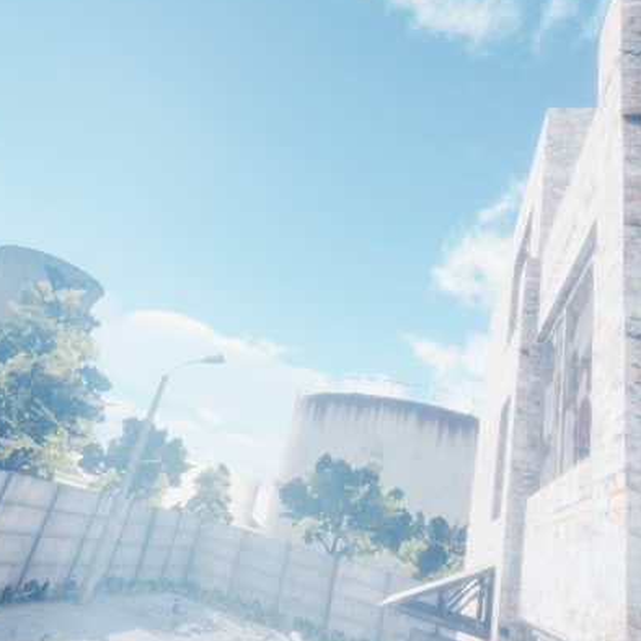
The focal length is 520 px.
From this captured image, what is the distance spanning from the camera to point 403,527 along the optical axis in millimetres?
33335

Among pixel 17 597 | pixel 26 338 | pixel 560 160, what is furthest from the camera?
pixel 26 338

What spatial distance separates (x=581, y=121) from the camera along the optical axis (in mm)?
9549

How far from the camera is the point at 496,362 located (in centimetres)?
1376

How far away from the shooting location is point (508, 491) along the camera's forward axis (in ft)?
23.0

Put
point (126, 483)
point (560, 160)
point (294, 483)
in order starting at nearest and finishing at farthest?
point (560, 160) < point (126, 483) < point (294, 483)

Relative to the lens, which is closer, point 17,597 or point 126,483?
point 17,597

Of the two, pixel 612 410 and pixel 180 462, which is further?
pixel 180 462

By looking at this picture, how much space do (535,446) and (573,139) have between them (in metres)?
5.64

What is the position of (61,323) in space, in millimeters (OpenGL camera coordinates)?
(-11282, -75, -22044)

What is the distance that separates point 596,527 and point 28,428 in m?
20.8

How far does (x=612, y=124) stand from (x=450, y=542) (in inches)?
1422

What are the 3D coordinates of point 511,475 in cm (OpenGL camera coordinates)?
(246, -198, -708)

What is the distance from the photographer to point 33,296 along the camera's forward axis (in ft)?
69.6

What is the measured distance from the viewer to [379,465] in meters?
36.1

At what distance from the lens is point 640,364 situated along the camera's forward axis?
9.84ft

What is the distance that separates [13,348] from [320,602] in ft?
70.3

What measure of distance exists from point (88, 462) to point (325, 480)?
1438cm

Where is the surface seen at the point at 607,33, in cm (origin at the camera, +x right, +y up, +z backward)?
(245, 248, -448)

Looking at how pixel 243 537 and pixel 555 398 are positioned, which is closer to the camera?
pixel 555 398

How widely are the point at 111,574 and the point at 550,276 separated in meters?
24.4

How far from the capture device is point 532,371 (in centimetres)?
758

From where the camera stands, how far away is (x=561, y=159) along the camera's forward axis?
929 cm
